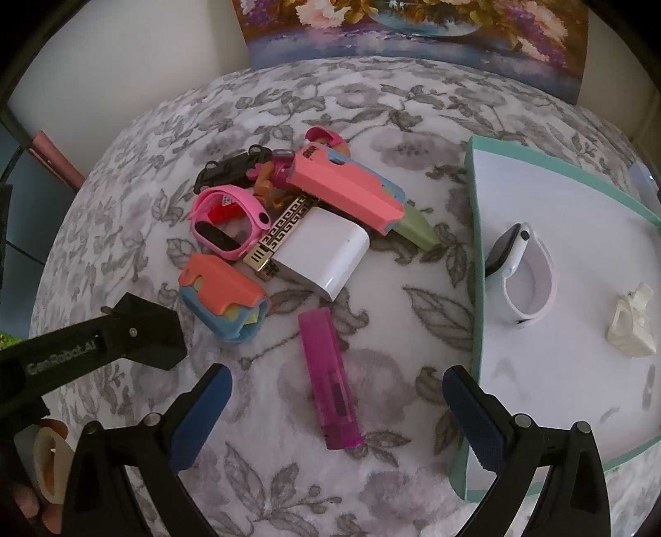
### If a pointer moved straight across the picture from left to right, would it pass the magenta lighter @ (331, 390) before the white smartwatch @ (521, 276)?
yes

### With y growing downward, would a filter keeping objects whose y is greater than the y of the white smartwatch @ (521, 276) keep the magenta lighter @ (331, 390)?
yes

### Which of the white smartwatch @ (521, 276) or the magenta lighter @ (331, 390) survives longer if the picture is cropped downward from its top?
the magenta lighter

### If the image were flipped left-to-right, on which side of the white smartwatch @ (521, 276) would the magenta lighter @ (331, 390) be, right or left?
right

